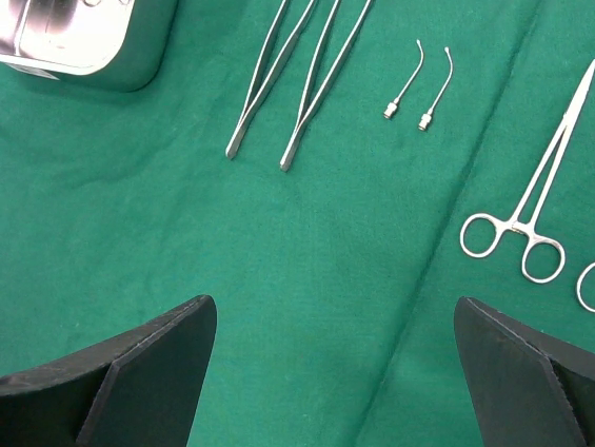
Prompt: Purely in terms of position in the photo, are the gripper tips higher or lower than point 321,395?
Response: higher

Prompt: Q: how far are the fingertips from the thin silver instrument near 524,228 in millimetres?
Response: 138

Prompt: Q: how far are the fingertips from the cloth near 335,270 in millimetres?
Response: 107

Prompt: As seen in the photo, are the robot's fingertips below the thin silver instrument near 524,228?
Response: yes

